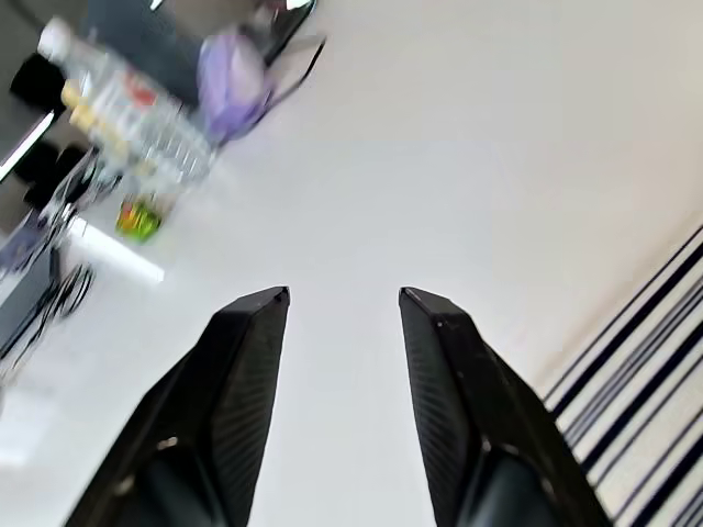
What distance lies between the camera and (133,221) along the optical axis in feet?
1.640

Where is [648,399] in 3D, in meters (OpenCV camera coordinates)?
(0.104, 0.041, 0.117)

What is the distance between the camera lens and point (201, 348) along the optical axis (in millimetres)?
65

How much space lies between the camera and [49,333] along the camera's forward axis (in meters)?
0.516

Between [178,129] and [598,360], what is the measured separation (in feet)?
1.779

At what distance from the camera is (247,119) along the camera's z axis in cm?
48.4

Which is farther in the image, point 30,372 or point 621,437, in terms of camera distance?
point 30,372

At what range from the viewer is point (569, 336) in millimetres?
139

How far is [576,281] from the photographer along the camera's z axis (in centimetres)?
14.8

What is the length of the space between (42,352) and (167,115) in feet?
1.304

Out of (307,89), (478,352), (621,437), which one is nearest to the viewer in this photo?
(478,352)

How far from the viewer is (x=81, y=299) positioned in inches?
20.21

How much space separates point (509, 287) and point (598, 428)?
6.8cm

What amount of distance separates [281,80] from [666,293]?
52.4 cm

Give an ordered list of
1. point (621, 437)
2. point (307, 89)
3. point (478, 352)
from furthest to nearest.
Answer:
point (307, 89) > point (621, 437) > point (478, 352)

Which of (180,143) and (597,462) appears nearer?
(597,462)

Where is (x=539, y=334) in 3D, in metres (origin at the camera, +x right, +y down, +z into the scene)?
(0.081, 0.023, 0.146)

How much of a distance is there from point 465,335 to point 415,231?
15.4 cm

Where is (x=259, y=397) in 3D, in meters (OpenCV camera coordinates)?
(-0.021, 0.026, 0.074)

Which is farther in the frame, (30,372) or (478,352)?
(30,372)

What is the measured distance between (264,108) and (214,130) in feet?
0.268

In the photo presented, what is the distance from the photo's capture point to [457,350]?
0.065 metres

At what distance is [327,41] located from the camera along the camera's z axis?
1.550ft
